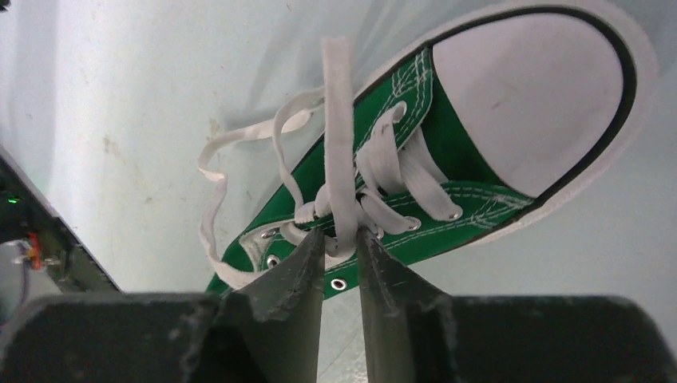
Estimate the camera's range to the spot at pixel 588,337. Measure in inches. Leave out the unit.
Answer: 1.2
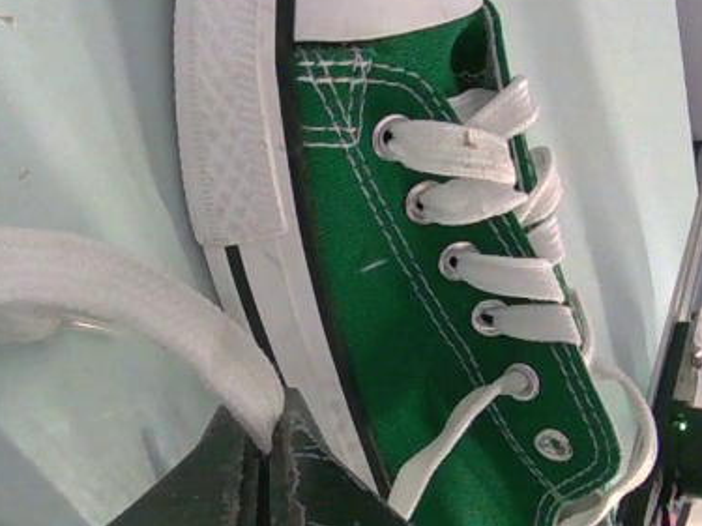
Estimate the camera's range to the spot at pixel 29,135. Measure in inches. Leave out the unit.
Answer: 5.4
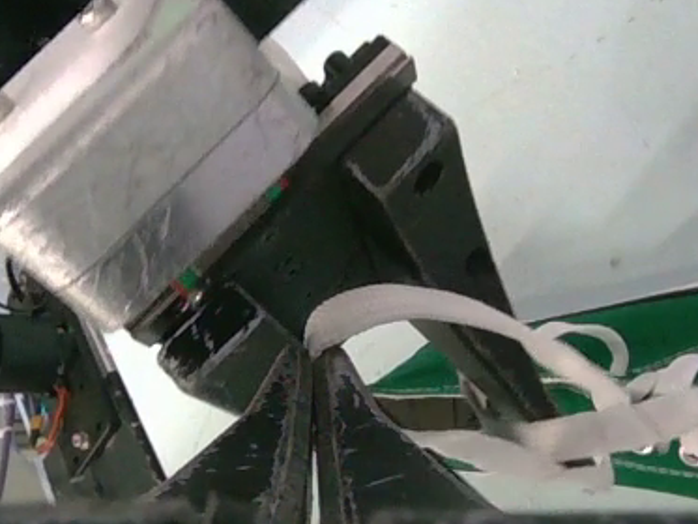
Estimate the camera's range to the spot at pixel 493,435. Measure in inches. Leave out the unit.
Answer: 8.3
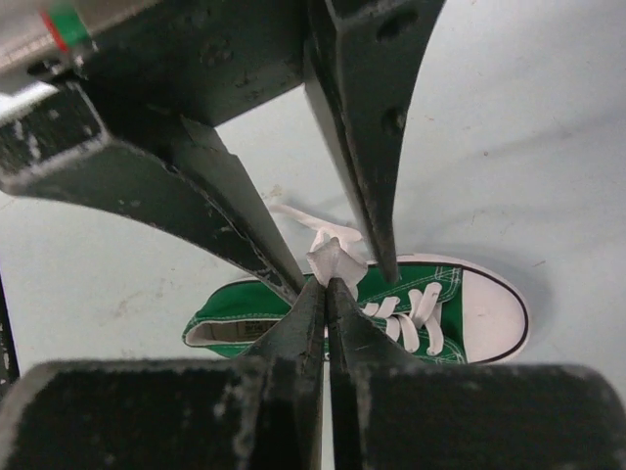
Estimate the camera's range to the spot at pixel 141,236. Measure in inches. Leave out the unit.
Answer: 15.2
